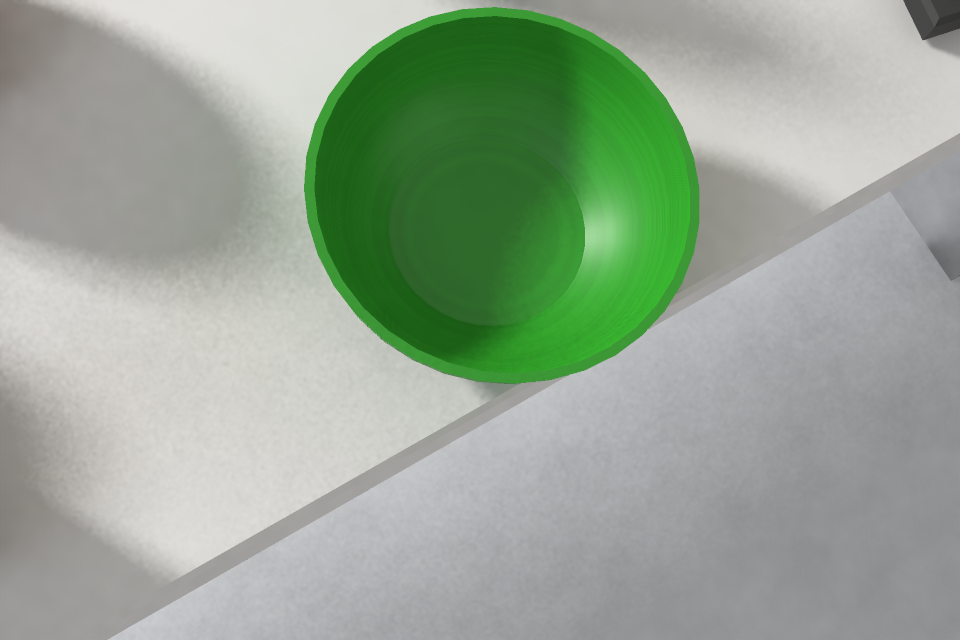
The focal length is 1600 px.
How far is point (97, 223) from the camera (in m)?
0.495
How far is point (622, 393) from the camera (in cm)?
119.7
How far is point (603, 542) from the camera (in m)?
1.164
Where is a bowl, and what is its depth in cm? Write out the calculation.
Position in the image: (502, 195)
Endpoints: (362, 56), (641, 335)
Size in pixels = √((641 − 362)² + (335 − 56)²) = 395 px
Physical size ≈ 11.7 cm
Depth = focal length × physical size ÷ size in pixels = 1600 × 11.7 ÷ 395 = 47.4 cm
